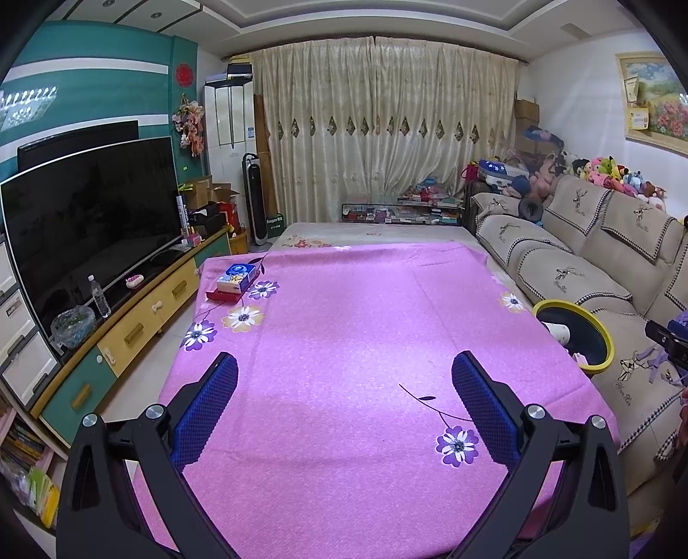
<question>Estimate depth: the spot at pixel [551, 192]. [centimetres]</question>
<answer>171.1 cm.</answer>
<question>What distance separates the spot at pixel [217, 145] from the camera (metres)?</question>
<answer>2.137 m.</answer>
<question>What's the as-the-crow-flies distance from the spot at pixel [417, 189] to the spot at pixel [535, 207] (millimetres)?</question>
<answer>1344 mm.</answer>
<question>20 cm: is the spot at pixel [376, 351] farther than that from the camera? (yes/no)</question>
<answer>Yes.</answer>
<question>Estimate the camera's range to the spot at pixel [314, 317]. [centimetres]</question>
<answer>41.4 cm.</answer>
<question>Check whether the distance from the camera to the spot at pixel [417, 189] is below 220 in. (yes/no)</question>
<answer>Yes.</answer>
